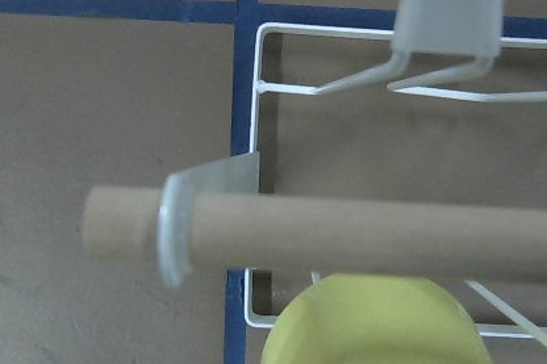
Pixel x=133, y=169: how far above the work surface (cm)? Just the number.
0.0
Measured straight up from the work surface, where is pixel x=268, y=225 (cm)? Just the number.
17.3
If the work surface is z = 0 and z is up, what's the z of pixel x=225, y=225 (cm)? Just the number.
17.3
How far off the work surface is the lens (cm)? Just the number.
27.4
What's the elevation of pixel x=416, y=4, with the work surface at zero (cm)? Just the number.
15.7
